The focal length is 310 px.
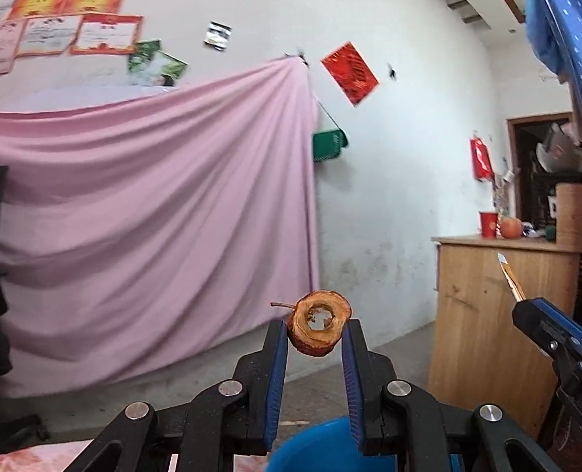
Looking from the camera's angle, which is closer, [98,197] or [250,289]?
[98,197]

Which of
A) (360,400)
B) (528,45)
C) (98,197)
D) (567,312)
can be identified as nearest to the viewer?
(360,400)

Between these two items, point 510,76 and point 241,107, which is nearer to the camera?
point 241,107

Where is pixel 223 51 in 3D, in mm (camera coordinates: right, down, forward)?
(-299, -790, 1125)

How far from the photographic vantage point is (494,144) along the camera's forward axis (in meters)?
2.729

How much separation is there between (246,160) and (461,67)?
2.562 m

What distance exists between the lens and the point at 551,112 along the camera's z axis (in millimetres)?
2378

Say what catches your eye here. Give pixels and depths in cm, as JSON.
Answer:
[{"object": "pink wall drape", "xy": [134, 234], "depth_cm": 92.9}, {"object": "wooden counter", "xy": [500, 314], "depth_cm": 60.9}, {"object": "browned apple core", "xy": [318, 324], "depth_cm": 12.3}]

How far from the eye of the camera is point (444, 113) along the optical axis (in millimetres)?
2082

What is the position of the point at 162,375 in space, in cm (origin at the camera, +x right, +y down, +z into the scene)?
(-50.3, 52.9, 102.3)

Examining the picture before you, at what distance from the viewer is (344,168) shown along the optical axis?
1501 mm

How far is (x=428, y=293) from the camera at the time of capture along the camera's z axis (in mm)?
1943

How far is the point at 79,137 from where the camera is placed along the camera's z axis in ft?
2.630

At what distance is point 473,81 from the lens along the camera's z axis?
2495 mm

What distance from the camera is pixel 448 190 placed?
208.8 centimetres

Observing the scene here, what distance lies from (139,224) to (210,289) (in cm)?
34.0

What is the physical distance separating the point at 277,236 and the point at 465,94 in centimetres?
245.4

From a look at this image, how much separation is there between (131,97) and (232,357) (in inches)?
42.86
